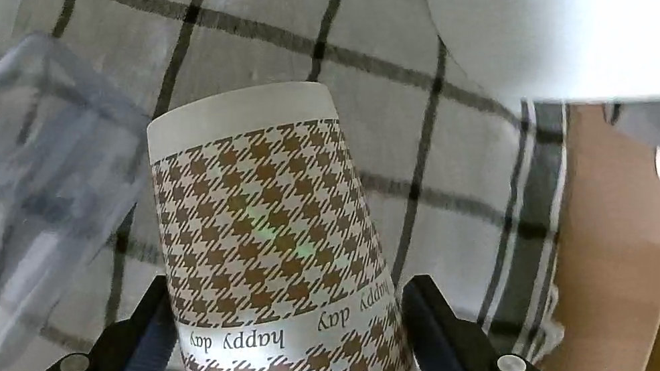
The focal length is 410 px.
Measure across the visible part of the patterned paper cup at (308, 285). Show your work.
True size ~ 5.0 cm
Opposite edges: (173, 310), (389, 271)
Size in the image = sqrt((389 - 173)**2 + (310 - 271)**2) = 219 px
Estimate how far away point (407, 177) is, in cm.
18.7
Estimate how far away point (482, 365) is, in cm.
7.1
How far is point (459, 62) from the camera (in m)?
0.194
